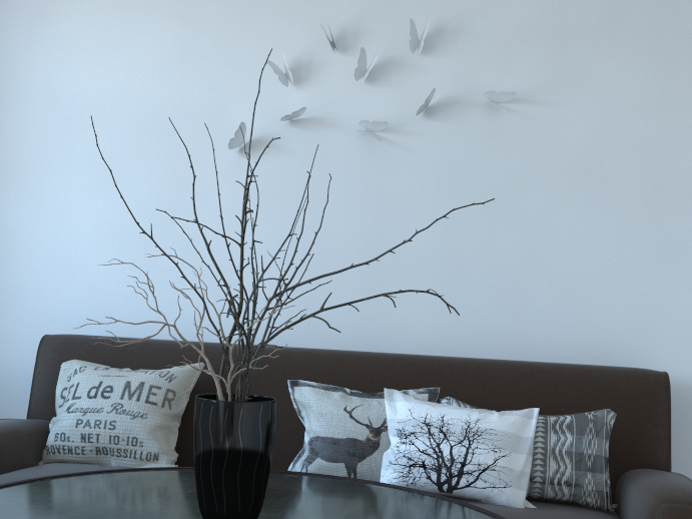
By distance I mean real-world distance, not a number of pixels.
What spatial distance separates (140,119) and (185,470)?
147 centimetres

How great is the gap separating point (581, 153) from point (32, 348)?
2.15 metres

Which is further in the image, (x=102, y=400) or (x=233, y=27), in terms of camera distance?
(x=233, y=27)

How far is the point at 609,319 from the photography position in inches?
120

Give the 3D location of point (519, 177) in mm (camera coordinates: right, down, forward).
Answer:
(600, -282, 3125)

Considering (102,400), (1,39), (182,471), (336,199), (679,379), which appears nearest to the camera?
(182,471)

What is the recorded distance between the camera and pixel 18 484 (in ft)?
7.07

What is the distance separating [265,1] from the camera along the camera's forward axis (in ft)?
10.9

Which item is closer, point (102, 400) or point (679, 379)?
point (102, 400)

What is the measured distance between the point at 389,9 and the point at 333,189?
0.68 meters

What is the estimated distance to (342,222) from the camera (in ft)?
10.5

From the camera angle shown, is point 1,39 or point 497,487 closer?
point 497,487

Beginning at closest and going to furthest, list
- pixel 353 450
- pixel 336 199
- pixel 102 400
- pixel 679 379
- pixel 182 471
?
pixel 182 471 < pixel 353 450 < pixel 102 400 < pixel 679 379 < pixel 336 199

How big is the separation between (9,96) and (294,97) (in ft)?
3.78

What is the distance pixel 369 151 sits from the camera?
10.6ft

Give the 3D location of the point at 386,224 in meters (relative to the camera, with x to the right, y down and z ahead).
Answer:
(0.14, -0.12, 3.19)

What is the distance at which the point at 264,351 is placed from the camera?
9.88 feet

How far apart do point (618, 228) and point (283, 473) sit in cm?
142

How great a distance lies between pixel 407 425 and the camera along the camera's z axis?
2592 mm

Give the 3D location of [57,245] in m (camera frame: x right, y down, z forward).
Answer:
(-1.11, -0.05, 3.38)

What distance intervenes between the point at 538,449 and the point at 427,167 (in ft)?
3.56

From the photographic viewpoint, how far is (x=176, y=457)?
9.08 feet

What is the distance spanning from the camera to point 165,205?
332 centimetres
